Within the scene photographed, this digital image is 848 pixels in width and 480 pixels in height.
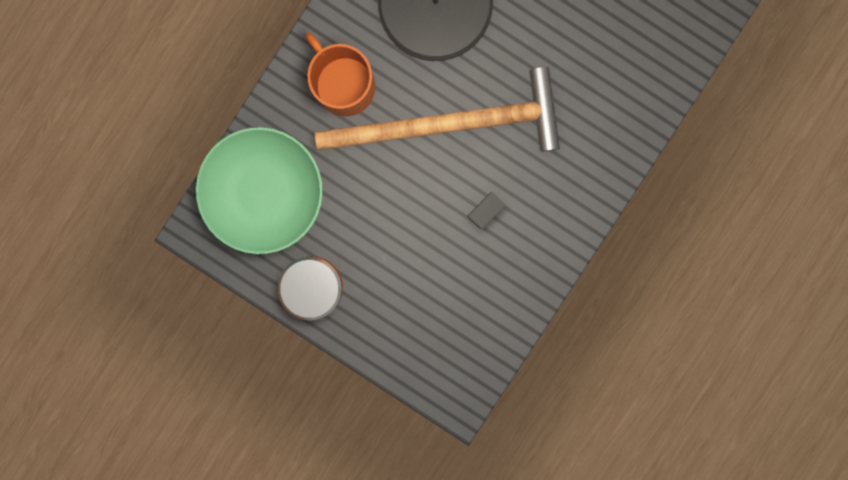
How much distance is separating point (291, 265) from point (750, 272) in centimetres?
129.0

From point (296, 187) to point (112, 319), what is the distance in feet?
3.478

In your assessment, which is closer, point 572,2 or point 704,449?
point 572,2

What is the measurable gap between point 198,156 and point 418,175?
39.80 inches

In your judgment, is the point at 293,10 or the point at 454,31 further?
the point at 293,10

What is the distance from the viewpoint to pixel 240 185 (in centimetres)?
134.6

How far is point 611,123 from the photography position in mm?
1349

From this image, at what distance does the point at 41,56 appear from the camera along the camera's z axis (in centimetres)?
221.9

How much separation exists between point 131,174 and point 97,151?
0.092 meters

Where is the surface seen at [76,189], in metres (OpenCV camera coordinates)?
(-0.781, -0.113, 2.224)

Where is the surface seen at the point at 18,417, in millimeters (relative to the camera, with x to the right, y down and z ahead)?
(-915, 400, 2233)

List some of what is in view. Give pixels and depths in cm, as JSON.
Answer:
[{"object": "mug", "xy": [340, 78], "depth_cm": 134.3}, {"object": "bowl", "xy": [259, 190], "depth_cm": 134.6}]

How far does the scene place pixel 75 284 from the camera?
222.8 centimetres

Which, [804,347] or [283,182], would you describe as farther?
[804,347]

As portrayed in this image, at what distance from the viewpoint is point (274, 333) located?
87.82 inches

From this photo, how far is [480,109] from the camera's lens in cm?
133.1

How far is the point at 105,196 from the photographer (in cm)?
222.5

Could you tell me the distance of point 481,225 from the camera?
131.6cm
